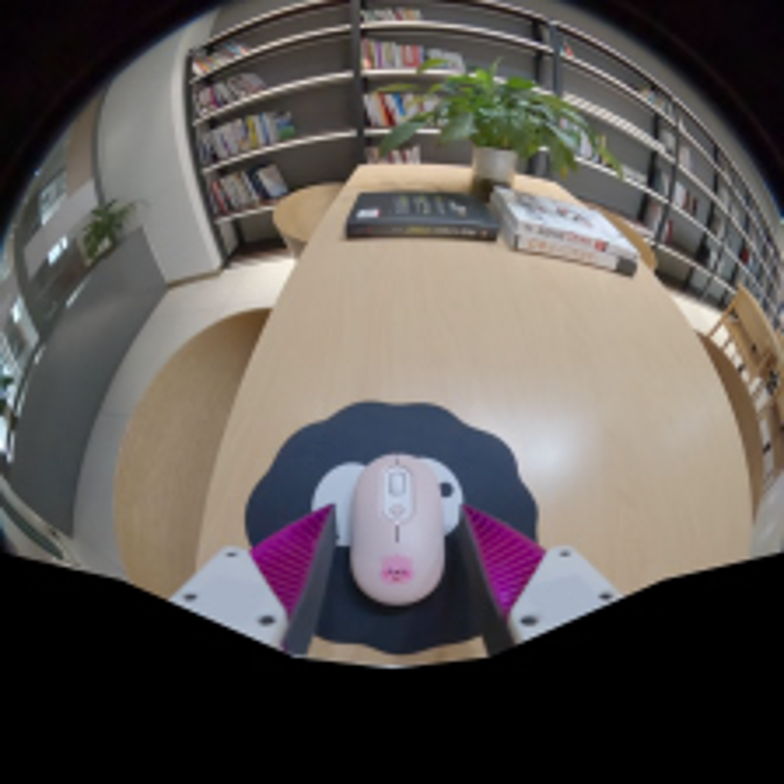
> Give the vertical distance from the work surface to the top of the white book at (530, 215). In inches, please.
2.1 inches
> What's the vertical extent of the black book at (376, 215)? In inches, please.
1.2 inches
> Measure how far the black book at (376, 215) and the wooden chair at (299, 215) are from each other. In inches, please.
16.5 inches
